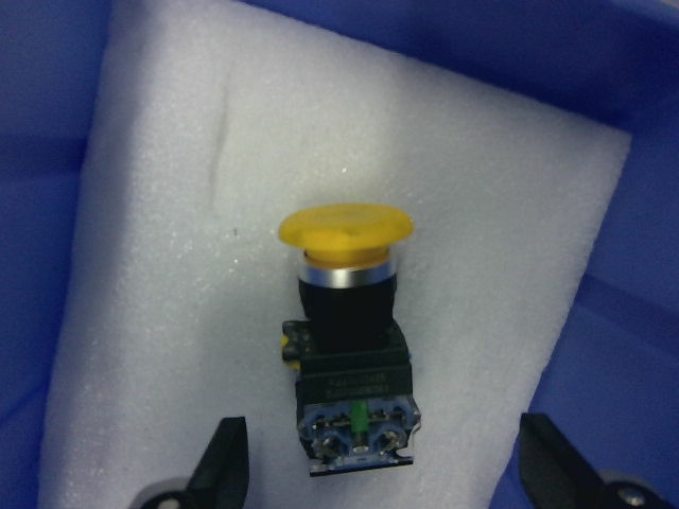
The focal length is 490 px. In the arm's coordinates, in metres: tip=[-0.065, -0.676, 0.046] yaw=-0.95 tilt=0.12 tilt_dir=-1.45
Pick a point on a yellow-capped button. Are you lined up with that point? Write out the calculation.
Yellow-capped button: pixel (343, 233)
Going straight down, the gripper lands at: (380, 432)
Offset right in the picture ≈ -0.013 m
Offset up in the picture ≈ 0.068 m
Picture right, in the arm's axes = (cos(yaw), sin(yaw)) = (cos(-0.95), sin(-0.95)) = (0.582, -0.813)
Picture up, in the arm's axes = (-sin(yaw), cos(yaw)) = (0.813, 0.582)
Move = offset right × picture right + offset up × picture up = -0.013 × (0.582, -0.813) + 0.068 × (0.813, 0.582) = (0.048, 0.050) m
Goal = tip + move = (-0.065, -0.676) + (0.048, 0.050) = (-0.017, -0.626) m
Length of the move = √(0.048² + 0.050²) = 0.069 m
Lined up (within 0.02 m)? 0.069 ≥ 0.02, so no
